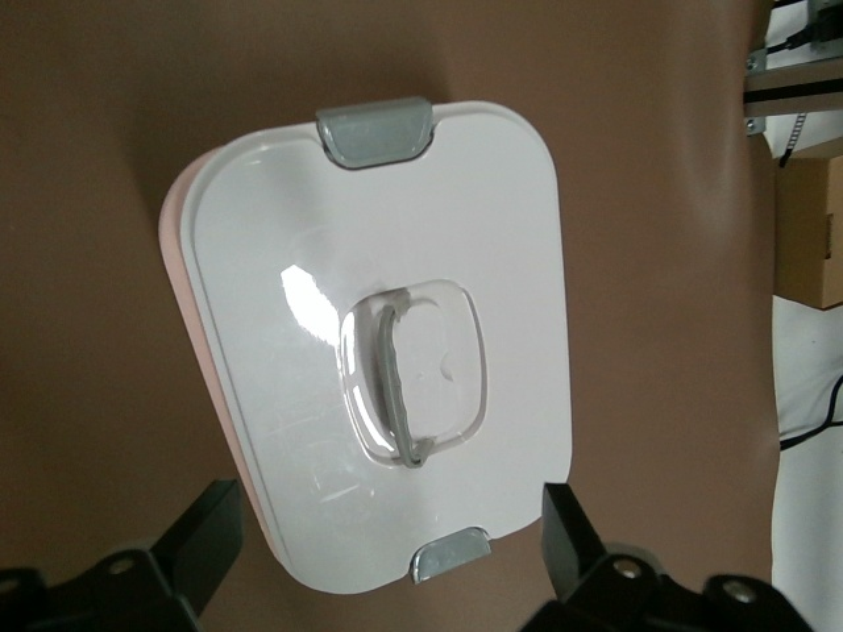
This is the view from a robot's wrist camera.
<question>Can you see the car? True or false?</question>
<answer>False</answer>
<question>How far does the hand have to reach forward to get level with the lid at pixel (395,224)? (Unit: inches) A rough figure will do.</question>
<answer>6 inches</answer>
